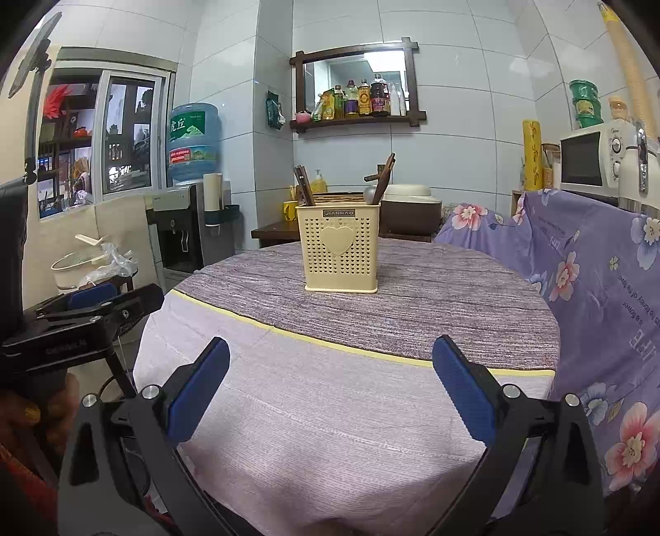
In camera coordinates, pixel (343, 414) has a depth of 20 cm.
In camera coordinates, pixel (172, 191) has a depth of 96 cm.
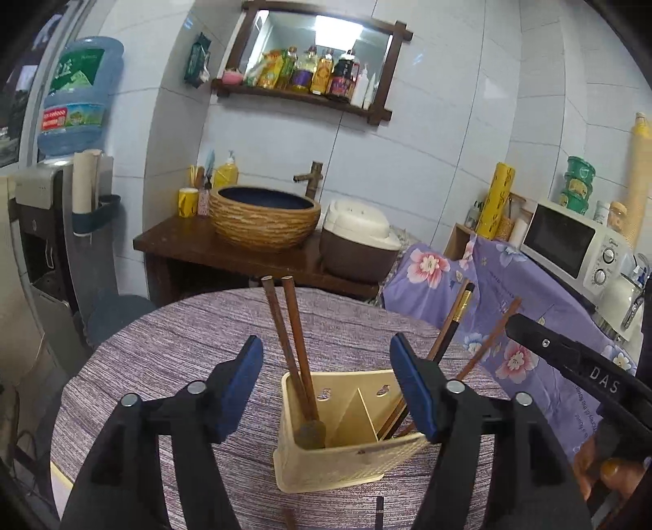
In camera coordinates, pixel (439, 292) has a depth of 72 cm.
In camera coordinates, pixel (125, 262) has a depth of 71 cm.
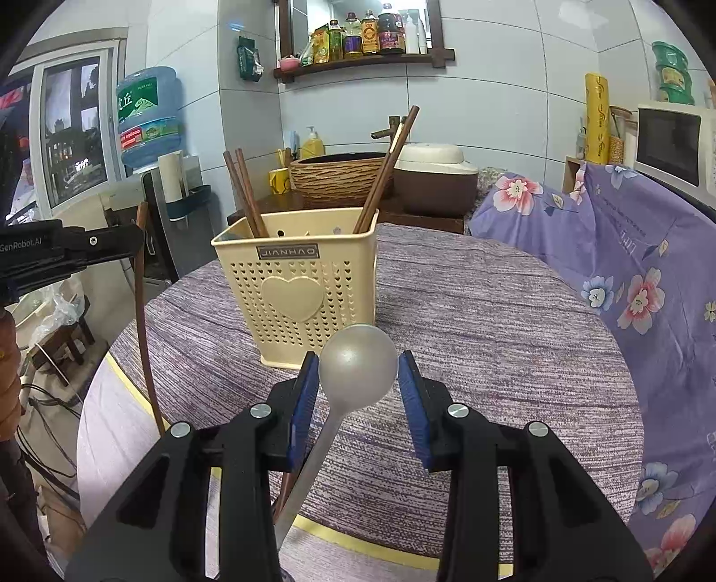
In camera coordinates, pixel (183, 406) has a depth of 24 cm.
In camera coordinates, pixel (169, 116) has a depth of 68 cm.
